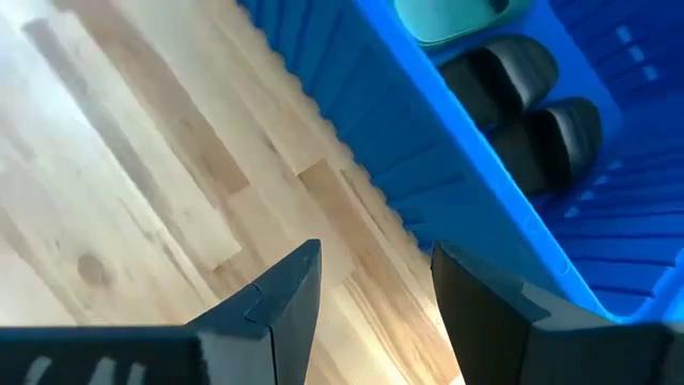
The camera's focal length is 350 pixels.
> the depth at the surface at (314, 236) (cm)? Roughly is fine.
about 37 centimeters
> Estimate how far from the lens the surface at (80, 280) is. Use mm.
about 290 millimeters
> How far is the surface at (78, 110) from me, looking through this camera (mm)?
about 317 millimeters
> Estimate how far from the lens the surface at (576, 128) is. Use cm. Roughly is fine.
about 41 centimeters
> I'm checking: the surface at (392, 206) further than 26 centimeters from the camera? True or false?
true
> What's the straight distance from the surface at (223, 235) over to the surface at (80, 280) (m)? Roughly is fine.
about 0.12 meters
